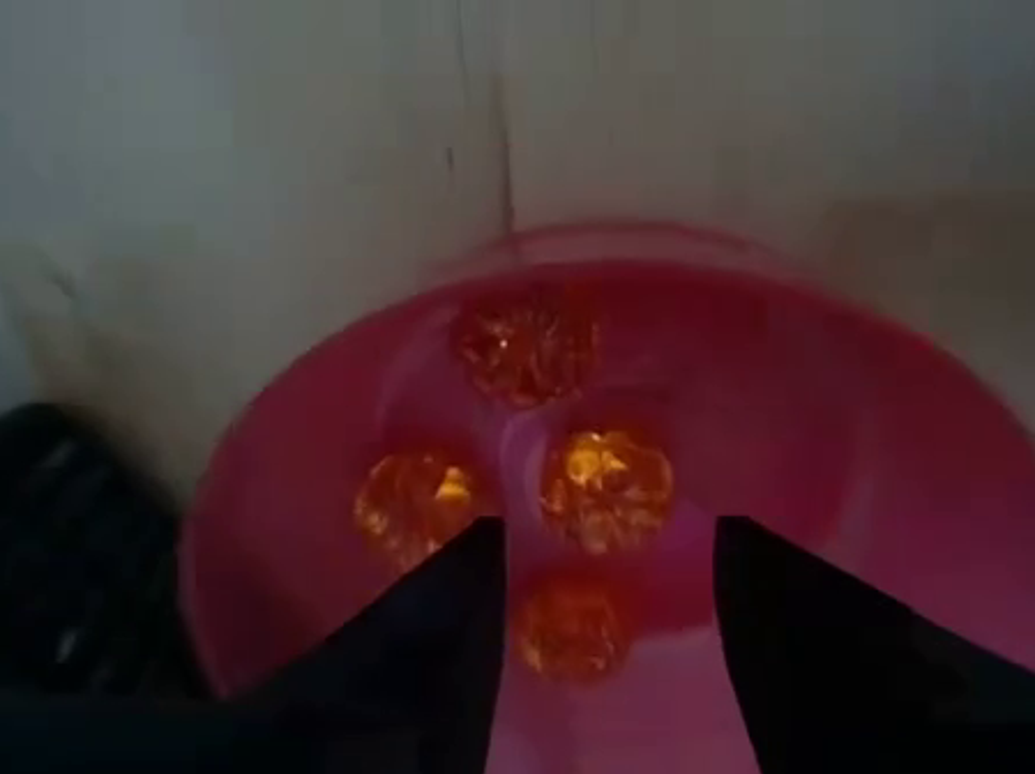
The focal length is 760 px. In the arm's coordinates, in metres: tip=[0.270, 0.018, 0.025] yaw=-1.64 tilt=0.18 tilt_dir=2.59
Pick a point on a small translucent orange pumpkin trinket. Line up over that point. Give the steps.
Small translucent orange pumpkin trinket: at (607, 487)
Where the gripper would land: (601, 446)
Error right in the image ≈ 0.001 m
Error up in the image ≈ -0.008 m
Image right, in the arm's axes = (cos(yaw), sin(yaw)) = (cos(-1.64), sin(-1.64)) = (-0.069, -0.998)
Image up, in the arm's axes = (-sin(yaw), cos(yaw)) = (0.998, -0.069)
Move = error right × image right + error up × image up = 0.001 × (-0.069, -0.998) + (-0.008) × (0.998, -0.069) = (-0.008, 0.000) m
New position = tip + move = (0.270, 0.018) + (-0.008, 0.000) = (0.262, 0.018) m
Length of the move = √((-0.008)² + 0.000²) = 0.008 m
Lined up before moving (within 0.02 m)? 0.008 < 0.02, so yes
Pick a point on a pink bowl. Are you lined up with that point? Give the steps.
Pink bowl: at (833, 429)
Where the gripper would land: (601, 446)
Error right in the image ≈ 0.041 m
Error up in the image ≈ 0.002 m
Image right, in the arm's axes = (cos(yaw), sin(yaw)) = (cos(-1.64), sin(-1.64)) = (-0.069, -0.998)
Image up, in the arm's axes = (-sin(yaw), cos(yaw)) = (0.998, -0.069)
Move = error right × image right + error up × image up = 0.041 × (-0.069, -0.998) + 0.002 × (0.998, -0.069) = (-0.001, -0.041) m
New position = tip + move = (0.270, 0.018) + (-0.001, -0.041) = (0.269, -0.023) m
Length of the move = √((-0.001)² + (-0.041)²) = 0.041 m
Lined up (within 0.02 m)? 0.041 ≥ 0.02, so no
